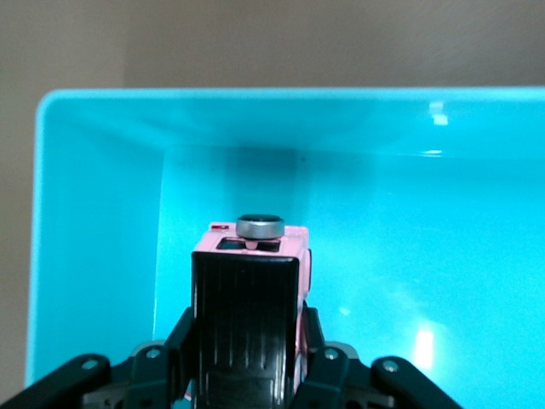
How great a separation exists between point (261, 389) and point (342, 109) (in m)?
0.13

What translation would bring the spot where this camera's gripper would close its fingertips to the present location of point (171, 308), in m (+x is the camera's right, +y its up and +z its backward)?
(-0.073, -0.023, -0.102)

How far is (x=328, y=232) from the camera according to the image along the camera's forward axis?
0.779 feet

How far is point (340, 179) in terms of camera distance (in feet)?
0.77

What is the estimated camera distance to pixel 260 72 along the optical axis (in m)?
0.25

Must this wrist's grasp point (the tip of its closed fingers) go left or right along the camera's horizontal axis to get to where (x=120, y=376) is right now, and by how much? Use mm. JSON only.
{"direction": "left", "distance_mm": 41}

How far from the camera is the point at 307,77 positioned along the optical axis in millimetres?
241

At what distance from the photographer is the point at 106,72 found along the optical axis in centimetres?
28.2

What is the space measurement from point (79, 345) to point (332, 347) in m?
0.17

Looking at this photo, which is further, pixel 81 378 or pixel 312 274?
pixel 312 274

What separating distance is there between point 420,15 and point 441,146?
0.310ft

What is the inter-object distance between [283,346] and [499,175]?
0.18 m

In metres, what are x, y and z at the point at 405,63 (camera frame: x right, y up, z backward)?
(0.090, 0.098, -0.225)

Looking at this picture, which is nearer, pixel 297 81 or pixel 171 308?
pixel 297 81

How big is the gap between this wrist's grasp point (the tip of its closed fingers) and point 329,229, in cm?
9.9

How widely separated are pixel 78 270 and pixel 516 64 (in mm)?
302

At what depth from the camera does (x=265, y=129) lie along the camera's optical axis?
0.20m

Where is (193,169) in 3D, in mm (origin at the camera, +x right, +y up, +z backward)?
(-64, 29, -259)

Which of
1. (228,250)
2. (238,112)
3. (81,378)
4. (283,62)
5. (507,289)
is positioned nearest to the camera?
(81,378)

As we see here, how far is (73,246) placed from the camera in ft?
0.63

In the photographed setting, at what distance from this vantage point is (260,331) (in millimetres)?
147

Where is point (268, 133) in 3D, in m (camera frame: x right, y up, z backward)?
(-0.004, 0.045, -0.207)

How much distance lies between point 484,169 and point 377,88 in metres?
0.09

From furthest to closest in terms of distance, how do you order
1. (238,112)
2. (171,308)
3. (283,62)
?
(171,308), (283,62), (238,112)

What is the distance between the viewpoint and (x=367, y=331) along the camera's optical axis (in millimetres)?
232

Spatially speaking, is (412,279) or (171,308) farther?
(171,308)

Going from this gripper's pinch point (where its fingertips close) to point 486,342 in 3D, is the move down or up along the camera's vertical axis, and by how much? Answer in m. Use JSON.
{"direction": "down", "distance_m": 0.030}
